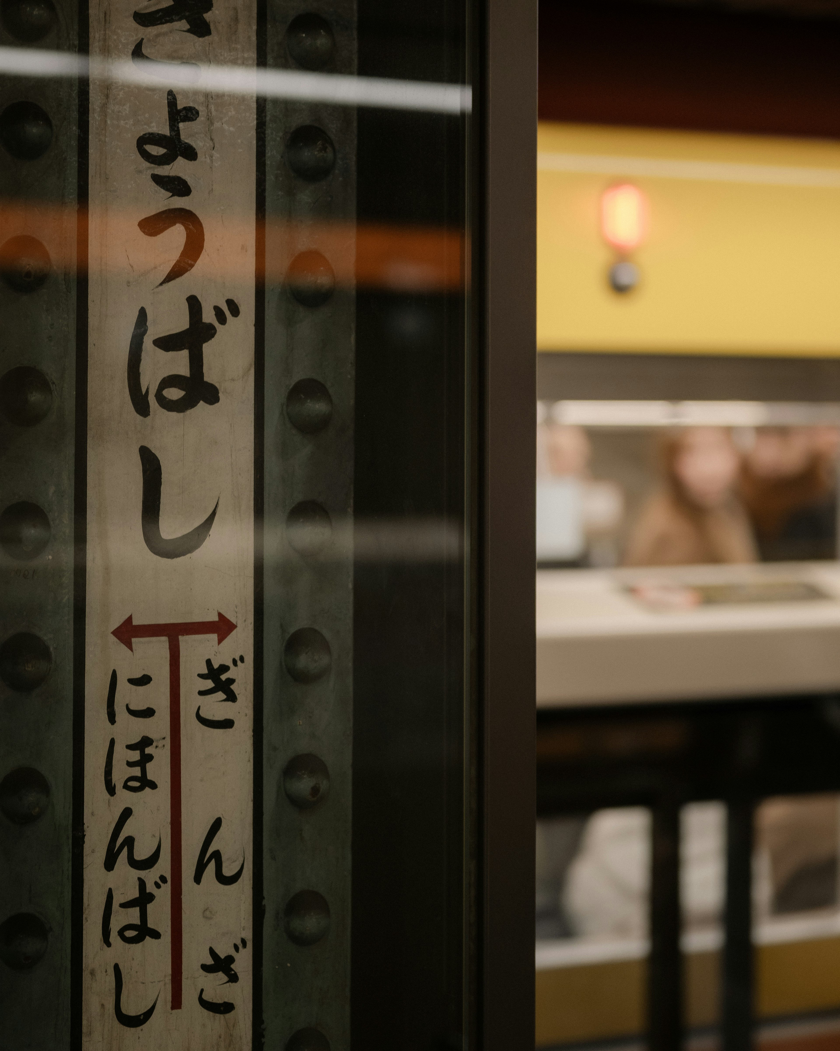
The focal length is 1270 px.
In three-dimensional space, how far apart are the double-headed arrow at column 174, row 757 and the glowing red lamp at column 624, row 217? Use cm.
I'd say 150.5 cm.
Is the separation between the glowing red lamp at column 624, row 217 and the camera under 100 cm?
No
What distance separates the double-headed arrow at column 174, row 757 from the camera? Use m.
The depth is 1.180 m.
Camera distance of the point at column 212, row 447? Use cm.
Somewhere near 118.4 cm.
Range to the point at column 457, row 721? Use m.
I'd estimate 1.191 m.
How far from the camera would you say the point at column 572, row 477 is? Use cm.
Its depth is about 249.2 cm.
